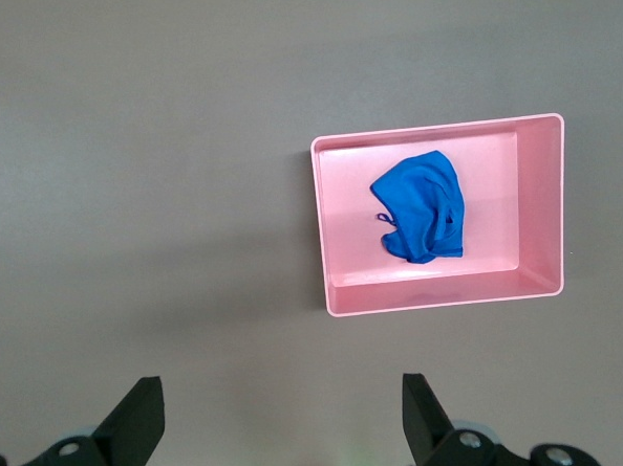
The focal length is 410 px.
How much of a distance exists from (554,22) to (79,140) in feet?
2.342

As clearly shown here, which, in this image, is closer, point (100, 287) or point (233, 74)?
point (233, 74)

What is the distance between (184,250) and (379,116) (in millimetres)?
363

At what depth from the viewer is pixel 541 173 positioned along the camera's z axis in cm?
55.5

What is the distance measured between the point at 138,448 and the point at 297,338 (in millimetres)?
546

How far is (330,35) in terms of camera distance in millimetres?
578

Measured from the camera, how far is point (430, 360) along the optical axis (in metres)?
0.667

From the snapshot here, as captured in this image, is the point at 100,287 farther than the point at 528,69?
Yes

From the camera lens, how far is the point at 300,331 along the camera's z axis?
0.661m

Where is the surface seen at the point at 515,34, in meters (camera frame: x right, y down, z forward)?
(0.290, -0.284, 0.574)

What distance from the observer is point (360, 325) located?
657 mm

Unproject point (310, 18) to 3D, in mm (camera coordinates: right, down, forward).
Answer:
(-1, -305, 574)

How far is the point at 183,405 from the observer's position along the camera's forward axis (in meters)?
0.688

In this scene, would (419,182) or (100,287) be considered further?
(100,287)

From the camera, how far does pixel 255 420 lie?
2.269ft

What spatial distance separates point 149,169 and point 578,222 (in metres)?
0.663

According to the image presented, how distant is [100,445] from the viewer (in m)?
0.112

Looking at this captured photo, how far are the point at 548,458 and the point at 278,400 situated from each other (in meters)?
0.642

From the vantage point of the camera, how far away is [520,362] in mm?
666

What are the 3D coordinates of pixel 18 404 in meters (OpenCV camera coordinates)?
(-0.507, 0.298, 0.692)

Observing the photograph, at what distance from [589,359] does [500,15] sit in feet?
1.835
